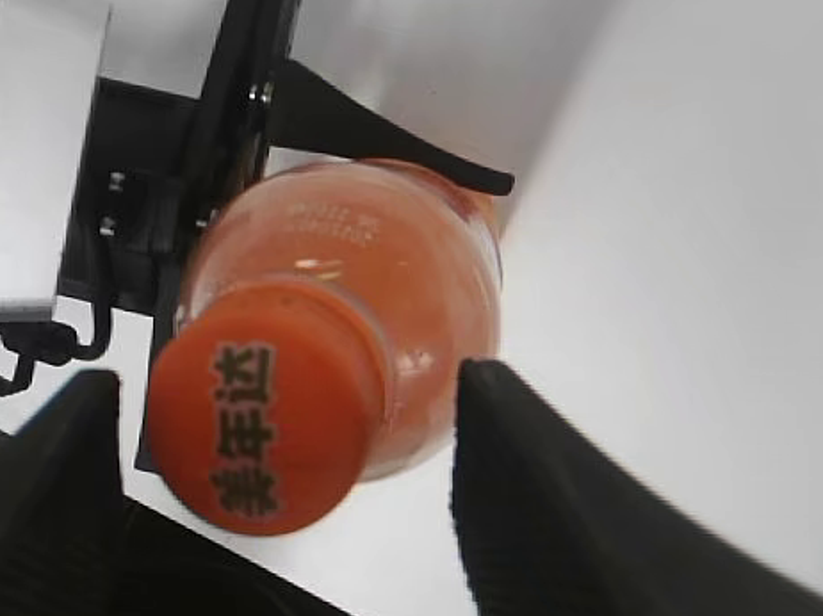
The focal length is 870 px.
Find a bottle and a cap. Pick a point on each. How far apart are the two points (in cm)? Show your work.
Bottle: at (339, 294), depth ~ 11.4 cm
Cap: at (268, 389), depth ~ 10.4 cm
Difference across the image ~ 1.4 cm
Depth difference = 11.4 - 10.4 = 1.0 cm
Straight-line distance = sqrt(difference across the image**2 + depth difference**2) = sqrt(1.4**2 + 1.0**2) = 1.7 cm
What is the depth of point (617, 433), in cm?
32.7
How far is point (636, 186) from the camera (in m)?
0.31
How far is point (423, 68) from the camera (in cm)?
32.4
